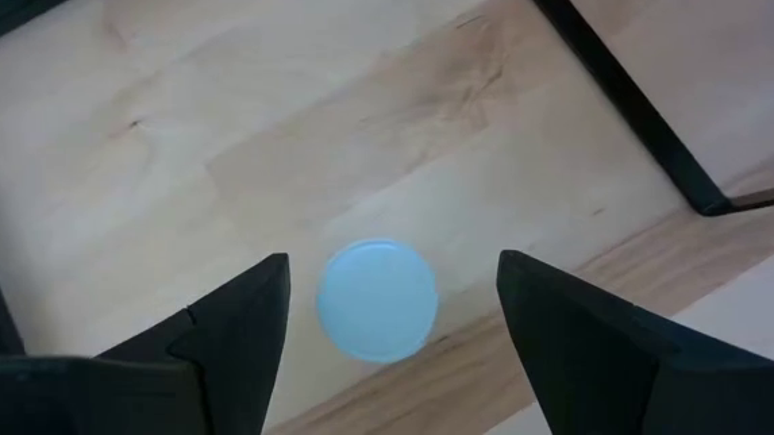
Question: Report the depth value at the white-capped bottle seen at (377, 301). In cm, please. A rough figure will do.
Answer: approx. 9 centimetres

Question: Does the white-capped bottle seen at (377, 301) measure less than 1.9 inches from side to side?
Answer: yes

